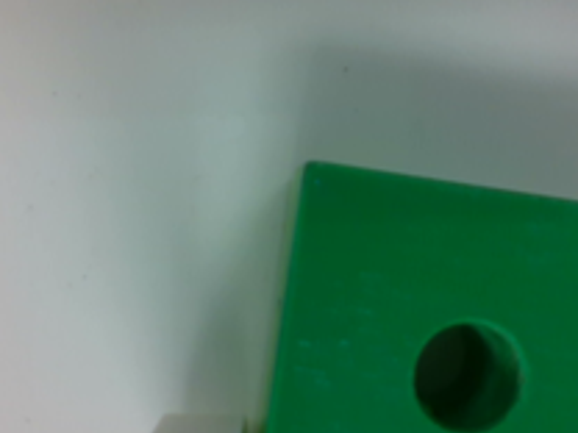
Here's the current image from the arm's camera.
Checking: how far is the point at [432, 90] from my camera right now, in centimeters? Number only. 15.6
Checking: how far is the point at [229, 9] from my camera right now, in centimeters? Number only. 15.4
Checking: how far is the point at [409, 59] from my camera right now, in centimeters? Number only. 15.6
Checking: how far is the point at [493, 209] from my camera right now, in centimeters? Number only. 12.7
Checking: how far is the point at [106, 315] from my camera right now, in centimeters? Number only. 15.2
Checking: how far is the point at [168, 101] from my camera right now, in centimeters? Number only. 15.3
